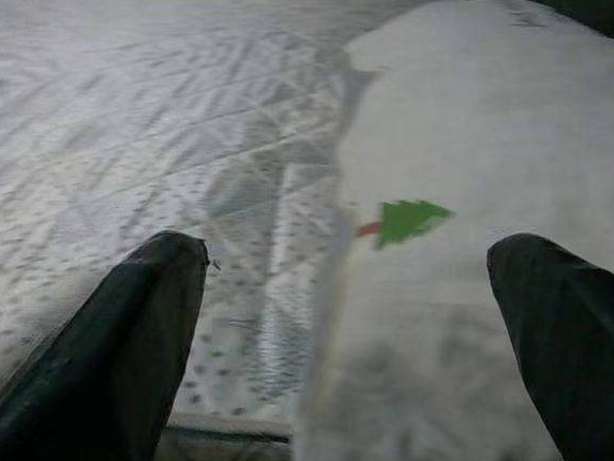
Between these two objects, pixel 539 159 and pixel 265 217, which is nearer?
pixel 539 159

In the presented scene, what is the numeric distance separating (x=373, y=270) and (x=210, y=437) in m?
0.16

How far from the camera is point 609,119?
0.26 metres

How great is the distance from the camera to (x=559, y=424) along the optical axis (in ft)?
0.25

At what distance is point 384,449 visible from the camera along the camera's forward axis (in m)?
0.25

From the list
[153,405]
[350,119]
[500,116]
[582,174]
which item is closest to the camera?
[153,405]

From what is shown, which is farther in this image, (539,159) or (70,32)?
(70,32)

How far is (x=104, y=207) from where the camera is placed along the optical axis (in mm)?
464

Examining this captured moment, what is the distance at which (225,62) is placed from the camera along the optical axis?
0.78 metres

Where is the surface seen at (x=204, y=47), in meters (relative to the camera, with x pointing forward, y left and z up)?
(0.837, 0.198, 0.352)

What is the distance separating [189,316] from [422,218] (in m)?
0.19

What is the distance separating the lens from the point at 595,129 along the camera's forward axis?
0.822ft

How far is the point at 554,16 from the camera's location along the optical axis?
41.8 centimetres

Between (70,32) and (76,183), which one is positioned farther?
(70,32)

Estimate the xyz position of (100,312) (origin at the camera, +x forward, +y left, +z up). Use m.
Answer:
(0.065, 0.030, -0.012)

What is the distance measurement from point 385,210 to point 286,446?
166 mm

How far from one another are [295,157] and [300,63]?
311 mm

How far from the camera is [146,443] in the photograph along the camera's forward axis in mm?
72

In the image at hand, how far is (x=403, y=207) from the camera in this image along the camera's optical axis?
0.872 ft

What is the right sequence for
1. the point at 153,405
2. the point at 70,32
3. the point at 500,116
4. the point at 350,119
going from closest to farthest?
1. the point at 153,405
2. the point at 500,116
3. the point at 350,119
4. the point at 70,32

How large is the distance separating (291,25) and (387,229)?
2.700 feet

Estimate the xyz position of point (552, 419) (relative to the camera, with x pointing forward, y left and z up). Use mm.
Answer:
(80, -45, -35)

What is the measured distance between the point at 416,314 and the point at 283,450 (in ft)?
0.45
